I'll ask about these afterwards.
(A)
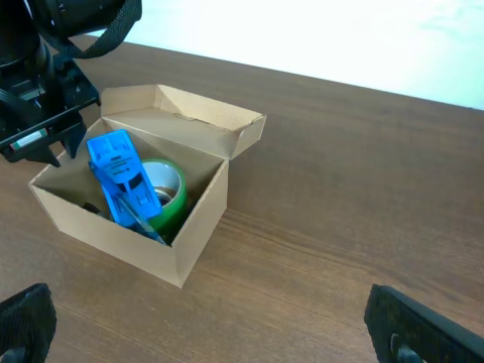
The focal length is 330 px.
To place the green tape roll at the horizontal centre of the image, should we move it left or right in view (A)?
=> right
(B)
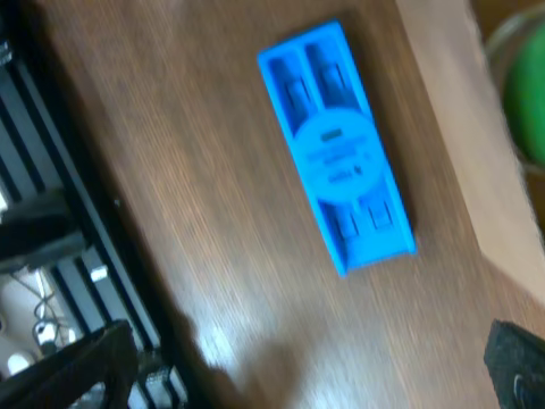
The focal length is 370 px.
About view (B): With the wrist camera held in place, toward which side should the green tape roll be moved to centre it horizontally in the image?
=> left
